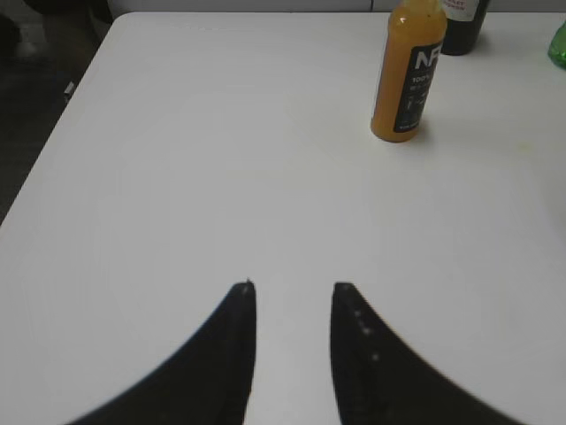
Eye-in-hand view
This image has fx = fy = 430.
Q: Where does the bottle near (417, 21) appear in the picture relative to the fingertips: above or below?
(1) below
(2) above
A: 2
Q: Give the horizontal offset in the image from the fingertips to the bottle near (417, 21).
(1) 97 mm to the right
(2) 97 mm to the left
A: 1
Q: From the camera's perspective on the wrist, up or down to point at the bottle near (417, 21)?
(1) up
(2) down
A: 1
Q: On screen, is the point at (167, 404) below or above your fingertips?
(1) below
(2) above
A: 1
